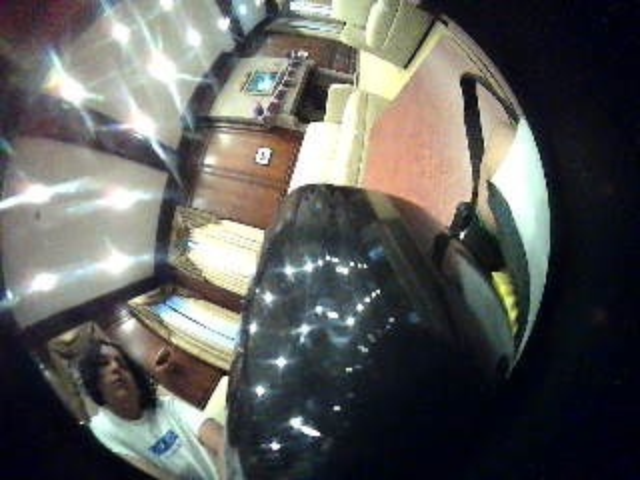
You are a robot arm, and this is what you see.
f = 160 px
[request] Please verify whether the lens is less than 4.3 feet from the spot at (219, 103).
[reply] No.
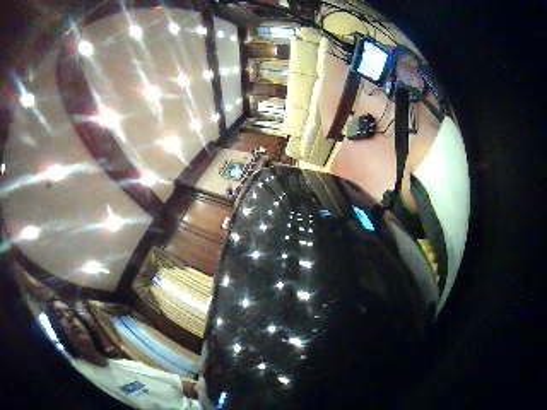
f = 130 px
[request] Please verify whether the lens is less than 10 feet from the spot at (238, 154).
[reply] No.
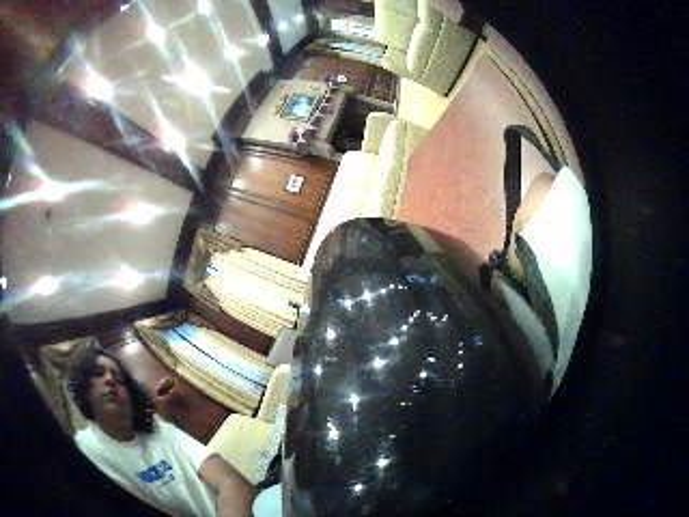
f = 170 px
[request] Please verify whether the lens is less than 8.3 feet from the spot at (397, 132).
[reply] Yes.
